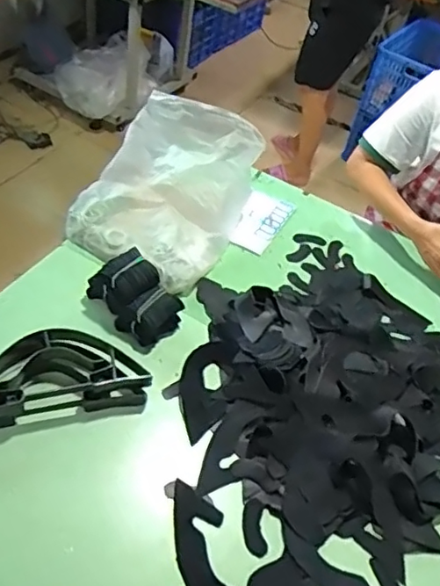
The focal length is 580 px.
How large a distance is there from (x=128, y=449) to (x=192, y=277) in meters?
0.37

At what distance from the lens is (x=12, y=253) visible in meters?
2.02

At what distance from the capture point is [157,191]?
1.18m

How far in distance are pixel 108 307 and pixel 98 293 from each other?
34 millimetres

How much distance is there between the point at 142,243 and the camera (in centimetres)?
113.3

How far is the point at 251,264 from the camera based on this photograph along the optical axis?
121.0 centimetres

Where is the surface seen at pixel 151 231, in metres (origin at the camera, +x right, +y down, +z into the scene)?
(-0.137, -0.123, 1.155)

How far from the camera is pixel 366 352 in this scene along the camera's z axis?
1.05 metres

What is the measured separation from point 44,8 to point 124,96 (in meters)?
0.48

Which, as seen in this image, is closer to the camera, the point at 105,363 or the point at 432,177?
the point at 105,363

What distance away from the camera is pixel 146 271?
1003 millimetres

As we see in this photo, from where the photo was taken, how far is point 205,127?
1230 millimetres

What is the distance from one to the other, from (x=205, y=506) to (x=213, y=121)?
29.90 inches

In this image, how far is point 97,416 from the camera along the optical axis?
90.8cm

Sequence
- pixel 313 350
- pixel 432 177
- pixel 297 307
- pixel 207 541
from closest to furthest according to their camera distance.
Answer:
pixel 207 541
pixel 313 350
pixel 297 307
pixel 432 177

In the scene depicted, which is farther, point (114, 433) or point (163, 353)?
point (163, 353)

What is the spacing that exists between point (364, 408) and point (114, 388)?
1.300 ft

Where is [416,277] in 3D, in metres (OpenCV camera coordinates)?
(0.436, -0.036, 1.294)

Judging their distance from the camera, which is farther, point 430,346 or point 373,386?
point 430,346

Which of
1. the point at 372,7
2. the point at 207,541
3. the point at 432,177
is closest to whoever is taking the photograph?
the point at 207,541

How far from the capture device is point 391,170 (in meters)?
1.31

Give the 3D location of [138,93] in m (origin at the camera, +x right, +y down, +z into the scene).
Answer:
(-0.329, -0.802, 2.284)

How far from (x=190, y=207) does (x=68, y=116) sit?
137.7cm
